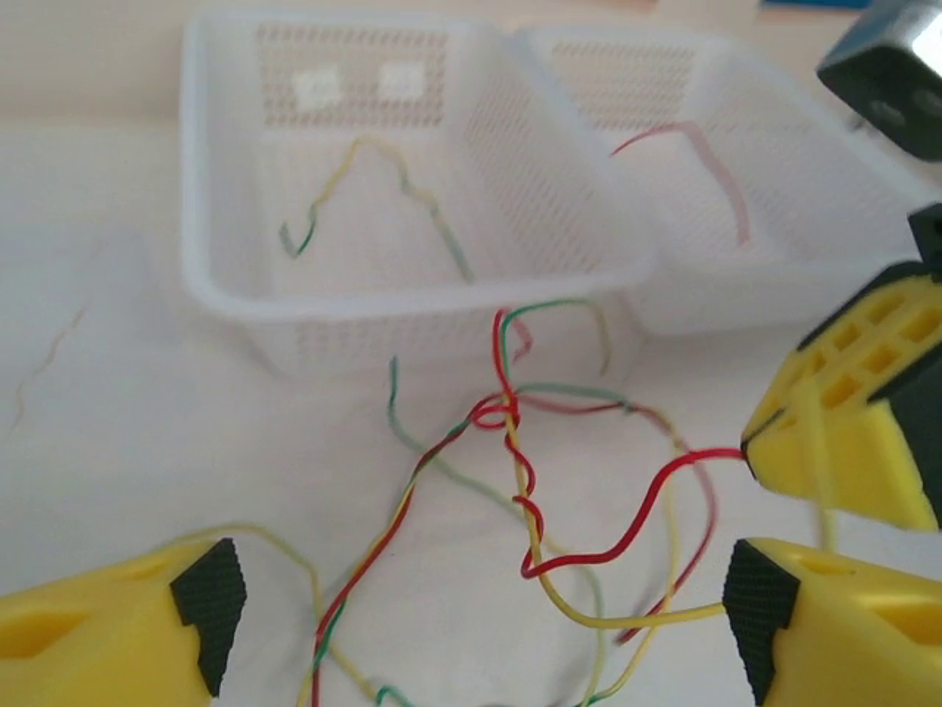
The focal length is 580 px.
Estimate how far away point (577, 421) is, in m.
0.384
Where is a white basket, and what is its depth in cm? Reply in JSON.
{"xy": [283, 87], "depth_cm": 50.0}
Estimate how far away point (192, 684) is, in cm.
8.0
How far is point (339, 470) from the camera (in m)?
0.334
